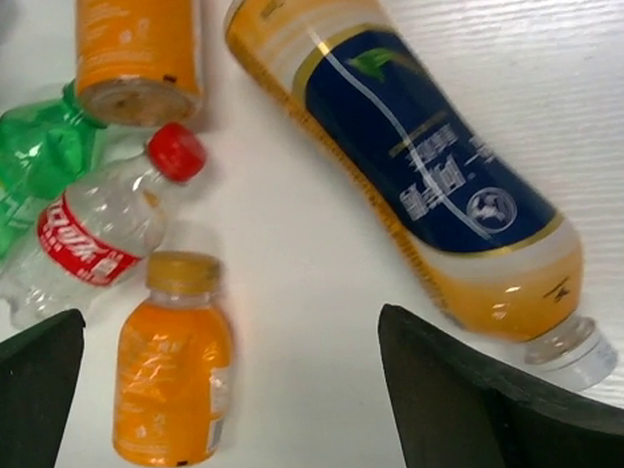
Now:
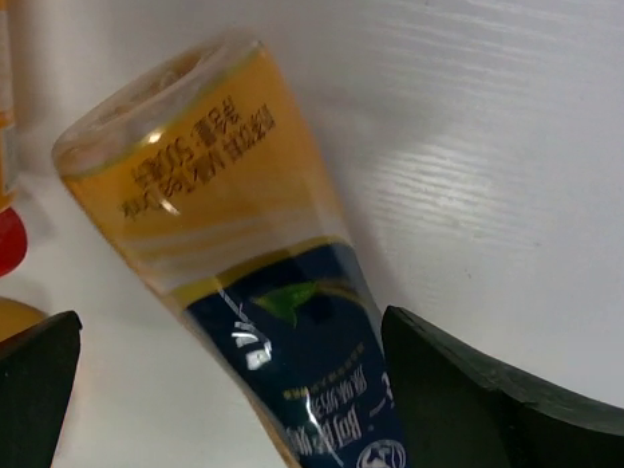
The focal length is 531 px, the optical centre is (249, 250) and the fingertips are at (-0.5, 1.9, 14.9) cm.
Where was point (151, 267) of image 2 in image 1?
[280, 59]
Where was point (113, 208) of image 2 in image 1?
[256, 18]
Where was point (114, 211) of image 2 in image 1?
[257, 20]
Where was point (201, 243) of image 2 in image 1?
[310, 22]
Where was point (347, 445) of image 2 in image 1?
[455, 191]
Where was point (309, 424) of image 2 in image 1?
[418, 175]
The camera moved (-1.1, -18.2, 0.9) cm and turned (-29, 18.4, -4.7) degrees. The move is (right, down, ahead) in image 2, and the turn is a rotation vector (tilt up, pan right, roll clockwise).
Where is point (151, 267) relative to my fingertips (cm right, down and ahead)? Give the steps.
Match in image 1: (280, 59)
Lens distortion: small
Without the rotation = (280, 59) rotated by (29, -18.4, 4.7) degrees = (116, -379)
Disparity in y = -379 - 267 = -646 px
Pixels from centre = -379 - 250 = -629 px
Depth = (focal length · move down - pixels from centre · move ahead) / disparity = (531 · (-18.2) - (-629) · 0.9) / (-646) = (-9664.2 - (-566.1)) / (-646) = -9098.1 / (-646) = 14.1 cm
Right of the camera = (x - centre x) · depth / focal length = (151 - 249) · 14.1 / 531 = -2.6 cm
Down from the camera = (y - centre y) · depth / focal length = (267 - 250) · 14.1 / 531 = 0.5 cm
Offset = (right, down, depth) - fingertips = (-2.6, 0.5, 14.1) - (-0.5, 1.9, 14.9) = (-2.1, -1.4, -0.8) cm
Would the fingertips close on that exact spot? maybe
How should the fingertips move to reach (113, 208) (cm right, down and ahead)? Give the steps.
Match in image 1: (256, 18)
Lens distortion: small
Without the rotation = (256, 18) rotated by (29, -18.4, 4.7) degrees = (79, -486)
Disparity in y = -486 - 208 = -694 px
Pixels from centre = -486 - 250 = -736 px
Depth = (focal length · move down - pixels from centre · move ahead) / disparity = (531 · (-18.2) - (-736) · 0.9) / (-694) = (-9664.2 - (-662.4)) / (-694) = -9001.8 / (-694) = 13.0 cm
Right of the camera = (x - centre x) · depth / focal length = (113 - 249) · 13.0 / 531 = -3.3 cm
Down from the camera = (y - centre y) · depth / focal length = (208 - 250) · 13.0 / 531 = -1.0 cm
Offset = (right, down, depth) - fingertips = (-3.3, -1.0, 13.0) - (-0.5, 1.9, 14.9) = (-2.8, -2.9, -1.9) cm
Would the fingertips close on that exact spot? no
